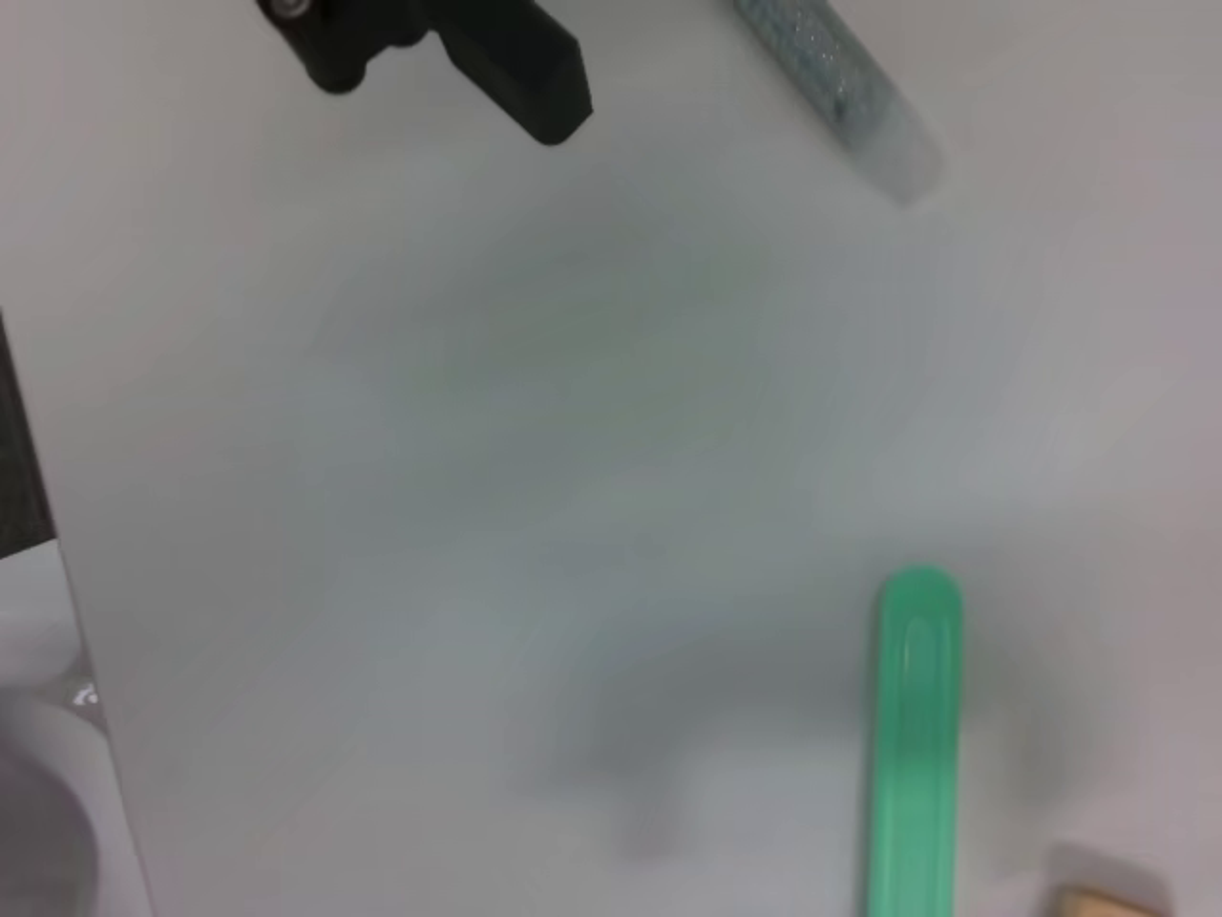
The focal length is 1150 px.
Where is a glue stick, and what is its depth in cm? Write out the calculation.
Position in the image: (835, 88)
Edges: (813, 109), (875, 61)
Span in the image = sqrt((875 - 813)**2 + (109 - 61)**2) = 78 px
Actual span ~ 1.6 cm
Depth = focal length * actual span / span in the image = 1150 * 1.6 / 78 = 23.6 cm
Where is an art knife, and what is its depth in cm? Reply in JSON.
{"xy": [913, 746], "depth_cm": 22.2}
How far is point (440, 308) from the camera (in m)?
0.247
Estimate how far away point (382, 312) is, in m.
0.248
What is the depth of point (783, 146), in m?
0.246
